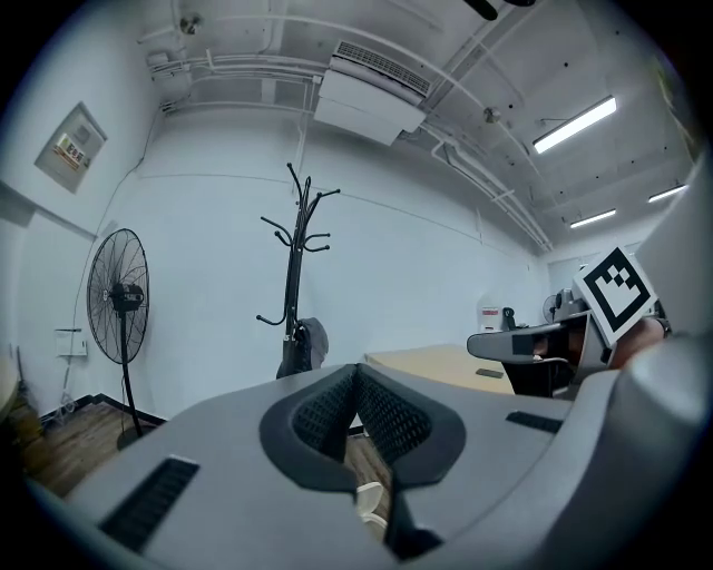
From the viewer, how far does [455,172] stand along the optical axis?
239.9 centimetres

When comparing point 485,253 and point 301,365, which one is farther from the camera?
point 485,253

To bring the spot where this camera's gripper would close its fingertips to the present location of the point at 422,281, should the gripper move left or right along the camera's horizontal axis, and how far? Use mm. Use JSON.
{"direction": "right", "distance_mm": 709}

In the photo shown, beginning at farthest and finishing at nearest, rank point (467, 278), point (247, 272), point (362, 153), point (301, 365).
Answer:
1. point (467, 278)
2. point (362, 153)
3. point (247, 272)
4. point (301, 365)

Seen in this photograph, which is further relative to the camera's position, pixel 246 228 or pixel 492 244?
pixel 492 244

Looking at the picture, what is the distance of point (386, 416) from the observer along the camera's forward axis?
0.07m

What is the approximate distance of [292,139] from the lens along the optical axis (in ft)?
4.88

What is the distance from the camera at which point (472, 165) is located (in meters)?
1.63

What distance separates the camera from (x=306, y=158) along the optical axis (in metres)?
1.52

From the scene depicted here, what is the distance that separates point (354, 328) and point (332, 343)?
0.734 ft

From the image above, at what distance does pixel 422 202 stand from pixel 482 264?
1.33m

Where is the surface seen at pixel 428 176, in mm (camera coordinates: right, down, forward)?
(1042, -1522, 2102)

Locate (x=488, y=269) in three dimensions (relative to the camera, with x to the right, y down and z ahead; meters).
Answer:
(2.072, -0.194, 2.261)

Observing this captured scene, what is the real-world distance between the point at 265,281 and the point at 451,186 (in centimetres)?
286.8

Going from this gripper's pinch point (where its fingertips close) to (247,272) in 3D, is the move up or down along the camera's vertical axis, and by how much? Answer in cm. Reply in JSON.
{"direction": "up", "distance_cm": 13.3}

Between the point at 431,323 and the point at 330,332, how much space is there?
1083mm

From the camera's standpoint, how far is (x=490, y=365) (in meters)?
0.92

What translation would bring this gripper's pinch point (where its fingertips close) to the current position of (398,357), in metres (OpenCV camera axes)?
(0.335, 0.555, 1.169)

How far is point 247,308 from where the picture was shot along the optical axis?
3.839ft

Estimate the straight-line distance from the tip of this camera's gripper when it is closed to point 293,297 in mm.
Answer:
667

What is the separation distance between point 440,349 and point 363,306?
0.89m

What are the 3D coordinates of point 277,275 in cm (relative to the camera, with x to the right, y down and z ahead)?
(-61.8, -5.5, 128.7)

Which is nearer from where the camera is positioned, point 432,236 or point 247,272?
point 247,272

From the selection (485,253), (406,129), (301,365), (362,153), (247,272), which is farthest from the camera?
(485,253)

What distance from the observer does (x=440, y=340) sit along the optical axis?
172.1 centimetres

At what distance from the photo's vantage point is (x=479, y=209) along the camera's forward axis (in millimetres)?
2463

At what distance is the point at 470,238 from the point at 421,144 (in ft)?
5.11
